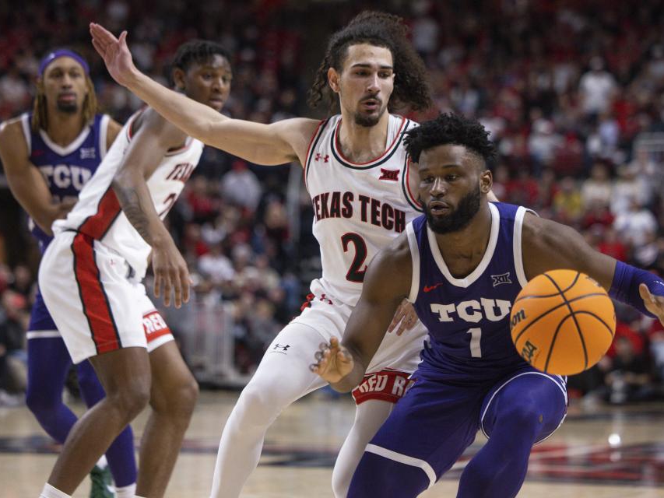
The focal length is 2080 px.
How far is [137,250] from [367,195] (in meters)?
2.04

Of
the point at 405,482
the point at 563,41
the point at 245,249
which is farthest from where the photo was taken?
the point at 563,41

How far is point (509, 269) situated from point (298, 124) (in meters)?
1.90

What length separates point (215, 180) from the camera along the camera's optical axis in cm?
3745

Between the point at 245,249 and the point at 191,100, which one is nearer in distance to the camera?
the point at 191,100

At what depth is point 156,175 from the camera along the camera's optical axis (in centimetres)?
1104

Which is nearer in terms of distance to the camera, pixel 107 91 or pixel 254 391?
pixel 254 391

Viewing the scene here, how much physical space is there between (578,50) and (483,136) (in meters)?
33.8

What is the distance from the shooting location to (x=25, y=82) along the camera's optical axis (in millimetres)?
39439

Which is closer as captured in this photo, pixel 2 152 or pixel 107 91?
pixel 2 152

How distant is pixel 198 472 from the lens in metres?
14.8

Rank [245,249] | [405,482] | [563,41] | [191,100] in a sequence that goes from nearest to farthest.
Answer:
[405,482] < [191,100] < [245,249] < [563,41]

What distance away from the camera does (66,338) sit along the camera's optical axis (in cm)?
1051

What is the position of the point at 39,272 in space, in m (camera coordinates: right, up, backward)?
(-1.55, -0.13, -11.03)

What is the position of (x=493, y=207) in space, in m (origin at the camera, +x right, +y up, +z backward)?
(0.69, 0.18, -8.86)

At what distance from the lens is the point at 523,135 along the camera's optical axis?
1472 inches

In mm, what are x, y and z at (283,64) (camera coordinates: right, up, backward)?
(-1100, 4213, -47288)

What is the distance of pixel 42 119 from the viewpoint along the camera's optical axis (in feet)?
39.5

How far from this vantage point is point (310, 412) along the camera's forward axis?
25892mm

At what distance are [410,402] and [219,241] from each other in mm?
25478

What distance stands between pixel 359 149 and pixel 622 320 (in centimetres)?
1926

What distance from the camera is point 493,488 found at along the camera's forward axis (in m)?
7.90

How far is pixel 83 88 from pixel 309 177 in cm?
267
